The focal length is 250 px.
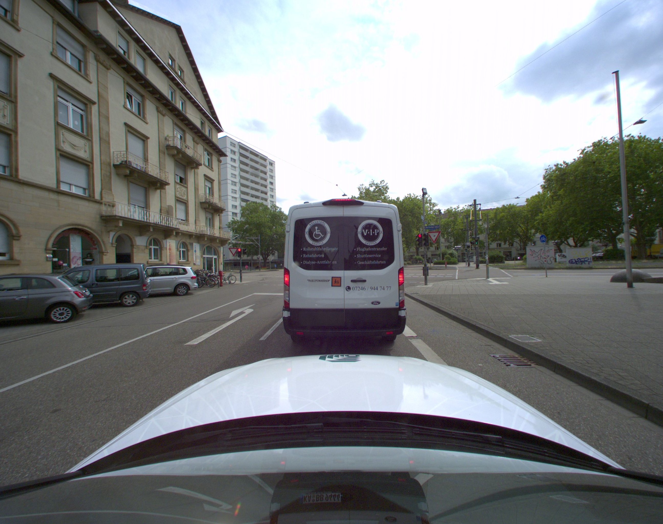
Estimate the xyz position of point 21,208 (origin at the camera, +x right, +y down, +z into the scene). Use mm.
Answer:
(-14583, -2372, 11482)

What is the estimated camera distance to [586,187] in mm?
44404

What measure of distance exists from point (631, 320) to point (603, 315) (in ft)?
1.54

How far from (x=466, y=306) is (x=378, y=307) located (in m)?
4.72

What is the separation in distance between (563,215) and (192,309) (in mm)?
59991

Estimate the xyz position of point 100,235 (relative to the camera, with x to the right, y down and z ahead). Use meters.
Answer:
(-14.49, -1.55, 15.23)

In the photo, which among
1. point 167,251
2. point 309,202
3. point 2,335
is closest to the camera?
point 309,202

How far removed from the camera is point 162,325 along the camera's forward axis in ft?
22.5

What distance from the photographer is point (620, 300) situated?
22.2 ft

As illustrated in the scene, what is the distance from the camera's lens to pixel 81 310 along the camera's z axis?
26.2 ft

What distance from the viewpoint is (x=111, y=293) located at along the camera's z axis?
32.5 feet

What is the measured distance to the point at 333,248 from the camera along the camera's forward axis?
3.90 m

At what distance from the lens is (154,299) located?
12.4 metres

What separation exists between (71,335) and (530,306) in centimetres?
1199

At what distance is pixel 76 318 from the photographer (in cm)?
810

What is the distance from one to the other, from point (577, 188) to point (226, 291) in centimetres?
5878

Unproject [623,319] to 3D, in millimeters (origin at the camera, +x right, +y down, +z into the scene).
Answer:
(5830, 1181, 5027)

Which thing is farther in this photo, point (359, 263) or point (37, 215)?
point (37, 215)

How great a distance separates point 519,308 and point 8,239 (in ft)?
66.4

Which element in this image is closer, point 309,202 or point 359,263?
point 359,263

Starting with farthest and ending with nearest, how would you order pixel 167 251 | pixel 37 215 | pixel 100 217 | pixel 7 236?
pixel 167 251 > pixel 100 217 > pixel 37 215 > pixel 7 236

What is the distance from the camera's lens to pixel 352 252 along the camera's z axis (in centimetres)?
394

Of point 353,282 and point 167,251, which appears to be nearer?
point 353,282
